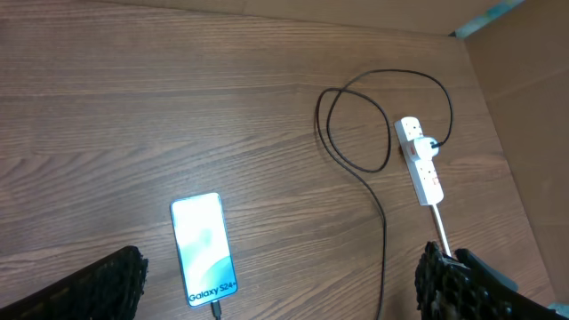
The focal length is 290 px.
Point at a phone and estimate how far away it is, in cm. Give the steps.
Location: (206, 261)
Edges: (193, 196), (213, 300)
Size in pixels = sqrt((213 - 193)^2 + (300 - 196)^2) = 106 px
Actual size: about 15.9 cm
Distance = focal length * actual size / size in pixels = 290 * 15.9 / 106 = 43.5 cm
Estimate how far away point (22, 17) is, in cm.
42.1
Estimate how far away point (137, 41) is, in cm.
48.3
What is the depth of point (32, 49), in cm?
41.6
